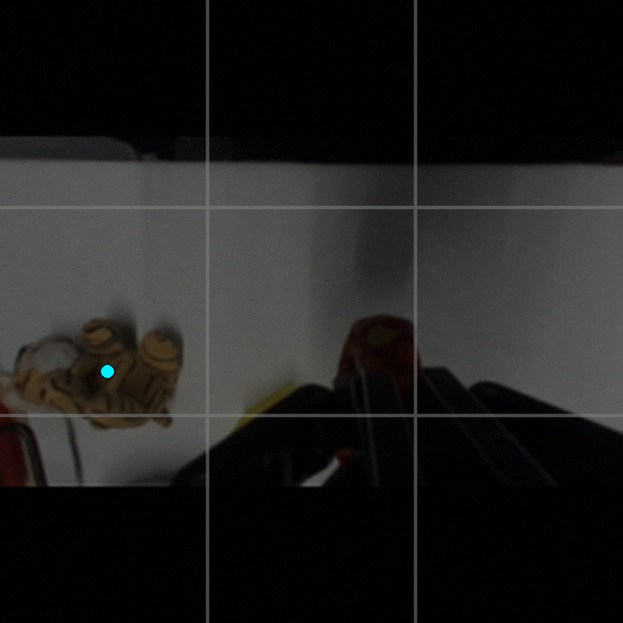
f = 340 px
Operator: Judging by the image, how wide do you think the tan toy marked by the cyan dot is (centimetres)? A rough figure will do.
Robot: Close to 8 centimetres.
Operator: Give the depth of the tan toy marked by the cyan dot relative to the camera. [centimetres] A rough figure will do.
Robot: Roughly 28 centimetres from the viewpoint.
